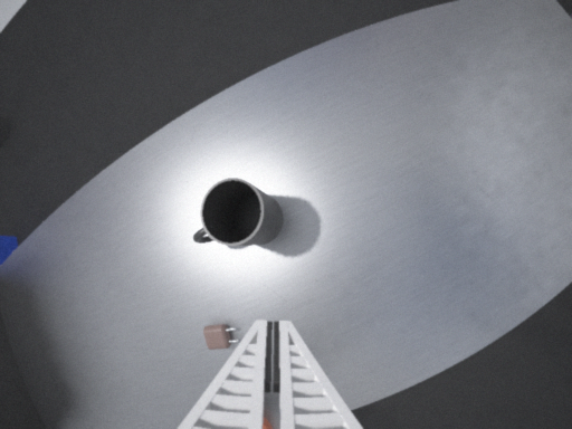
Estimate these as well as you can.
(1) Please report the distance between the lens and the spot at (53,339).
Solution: Around 49.4 cm.
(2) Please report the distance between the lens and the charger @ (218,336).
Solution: Around 39.6 cm.
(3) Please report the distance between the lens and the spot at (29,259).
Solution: Around 53.0 cm.
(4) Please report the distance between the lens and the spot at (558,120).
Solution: Around 33.8 cm.
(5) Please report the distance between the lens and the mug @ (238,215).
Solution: Around 42.5 cm.
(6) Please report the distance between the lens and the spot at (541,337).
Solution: Around 78.9 cm.
